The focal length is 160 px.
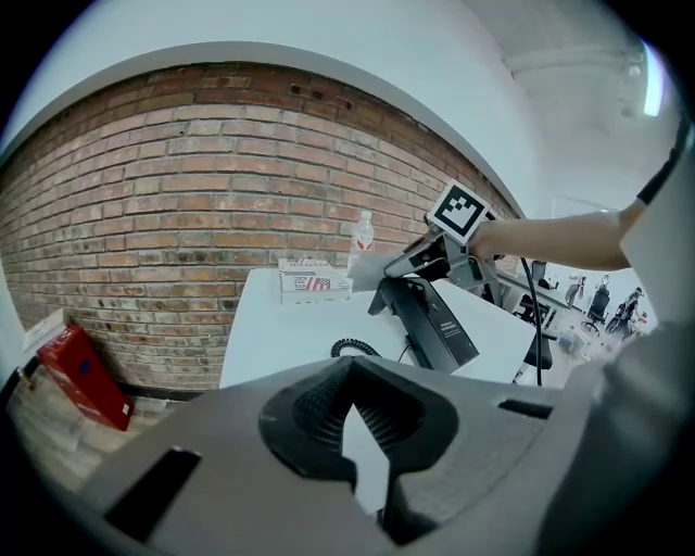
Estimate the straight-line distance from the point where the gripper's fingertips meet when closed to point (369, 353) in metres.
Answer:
0.15

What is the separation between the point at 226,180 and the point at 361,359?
59.0cm

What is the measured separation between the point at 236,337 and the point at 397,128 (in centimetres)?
87.3

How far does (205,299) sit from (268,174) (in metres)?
0.48

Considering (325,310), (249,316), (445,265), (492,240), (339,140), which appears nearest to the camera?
(492,240)

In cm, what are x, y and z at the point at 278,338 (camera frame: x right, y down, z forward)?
(-11.6, 10.2, 25.1)

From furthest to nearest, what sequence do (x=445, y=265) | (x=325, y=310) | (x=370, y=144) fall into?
1. (x=370, y=144)
2. (x=325, y=310)
3. (x=445, y=265)

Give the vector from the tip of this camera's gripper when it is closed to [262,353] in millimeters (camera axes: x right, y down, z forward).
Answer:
(-135, 60, 103)

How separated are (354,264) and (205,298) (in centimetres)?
55.3

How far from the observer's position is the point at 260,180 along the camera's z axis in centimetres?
43.3

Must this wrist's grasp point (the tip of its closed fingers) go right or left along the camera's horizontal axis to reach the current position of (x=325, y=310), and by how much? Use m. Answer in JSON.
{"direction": "left", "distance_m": 0.060}

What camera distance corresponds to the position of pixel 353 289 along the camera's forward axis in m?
0.34

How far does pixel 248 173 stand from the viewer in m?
0.41

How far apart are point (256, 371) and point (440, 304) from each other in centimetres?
32.6

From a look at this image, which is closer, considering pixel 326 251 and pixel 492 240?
pixel 492 240

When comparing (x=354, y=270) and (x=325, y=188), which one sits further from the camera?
(x=325, y=188)

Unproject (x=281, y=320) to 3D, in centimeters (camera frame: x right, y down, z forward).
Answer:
(-12.7, 8.4, 29.4)

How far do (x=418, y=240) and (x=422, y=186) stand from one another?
1.909ft

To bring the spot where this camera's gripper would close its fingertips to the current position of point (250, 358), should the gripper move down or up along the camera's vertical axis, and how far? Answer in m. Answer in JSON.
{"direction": "down", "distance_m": 0.064}

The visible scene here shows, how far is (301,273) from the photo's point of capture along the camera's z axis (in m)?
0.45

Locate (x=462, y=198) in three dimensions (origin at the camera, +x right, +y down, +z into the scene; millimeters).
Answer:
(149, -103, 178)

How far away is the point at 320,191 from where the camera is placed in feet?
1.72

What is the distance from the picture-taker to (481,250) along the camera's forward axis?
20.8 cm

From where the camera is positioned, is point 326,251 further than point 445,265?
Yes

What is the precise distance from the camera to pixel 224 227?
435 millimetres

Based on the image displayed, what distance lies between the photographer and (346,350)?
247mm

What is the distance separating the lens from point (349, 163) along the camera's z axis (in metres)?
0.52
